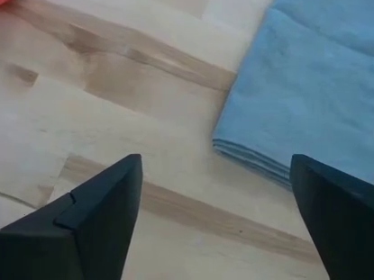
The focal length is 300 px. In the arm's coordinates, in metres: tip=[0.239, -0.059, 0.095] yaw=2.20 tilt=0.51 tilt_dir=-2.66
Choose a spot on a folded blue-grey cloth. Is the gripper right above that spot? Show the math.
Folded blue-grey cloth: pixel (342, 74)
Spot straight below the gripper: (200, 163)
Offset right in the picture: about 0.116 m
Offset up in the picture: about 0.070 m
Picture right, in the arm's axes = (cos(yaw), sin(yaw)) = (cos(2.20), sin(2.20)) = (-0.589, 0.808)
Picture up, in the arm's axes = (-sin(yaw), cos(yaw)) = (-0.808, -0.589)
Move = offset right * picture right + offset up * picture up = 0.116 * (-0.589, 0.808) + 0.070 * (-0.808, -0.589) = (-0.125, 0.052) m
Goal = tip + move = (0.239, -0.059) + (-0.125, 0.052) = (0.114, -0.007) m
Distance to move = sqrt((-0.125)^2 + 0.052^2) = 0.135 m
Lined up (within 0.02 m)? 0.135 >= 0.02, so no
